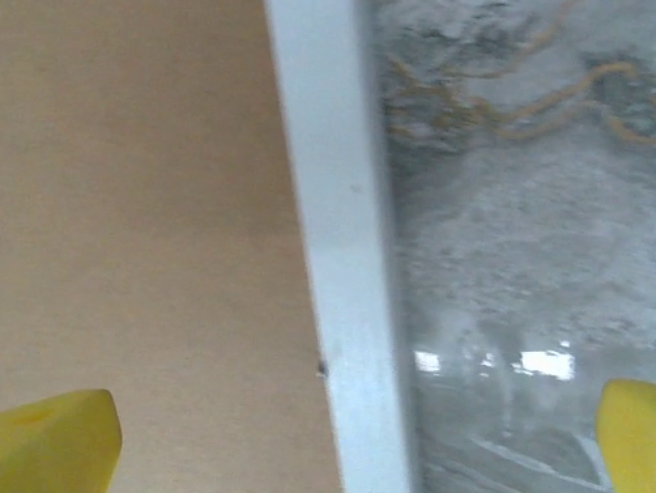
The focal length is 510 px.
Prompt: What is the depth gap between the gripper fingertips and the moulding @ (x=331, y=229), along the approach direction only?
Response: About 4.2 cm.

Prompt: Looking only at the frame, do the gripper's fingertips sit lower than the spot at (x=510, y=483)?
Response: No.

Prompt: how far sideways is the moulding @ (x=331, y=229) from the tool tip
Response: 0.6 cm to the left.

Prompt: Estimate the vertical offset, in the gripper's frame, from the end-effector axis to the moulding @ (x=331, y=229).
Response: 1.6 cm up.

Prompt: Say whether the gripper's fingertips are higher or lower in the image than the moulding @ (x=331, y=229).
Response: Lower.

